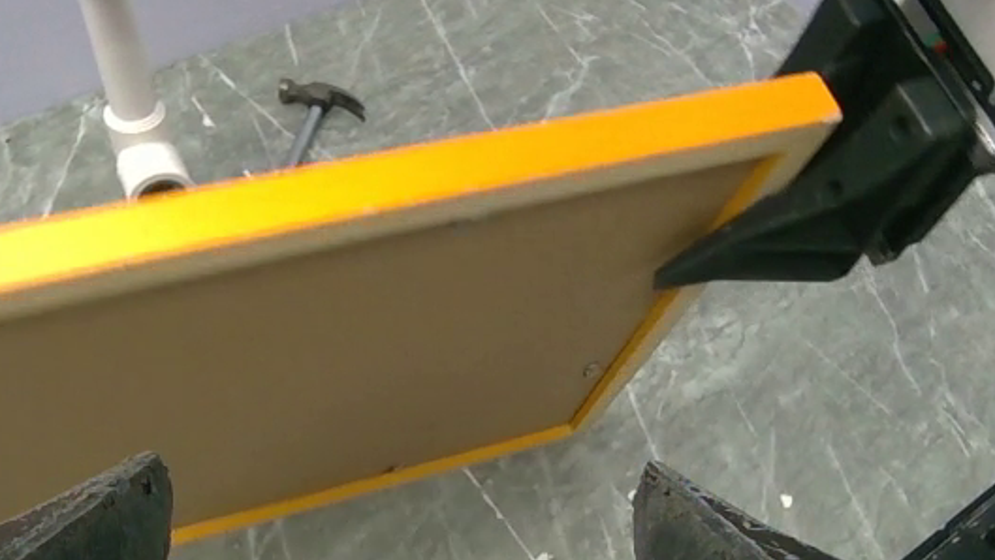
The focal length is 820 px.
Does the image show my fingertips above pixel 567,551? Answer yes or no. Yes.
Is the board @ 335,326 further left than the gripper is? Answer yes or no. Yes.
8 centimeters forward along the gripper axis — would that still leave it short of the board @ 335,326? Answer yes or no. Yes.
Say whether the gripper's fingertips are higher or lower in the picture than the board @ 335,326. Lower.
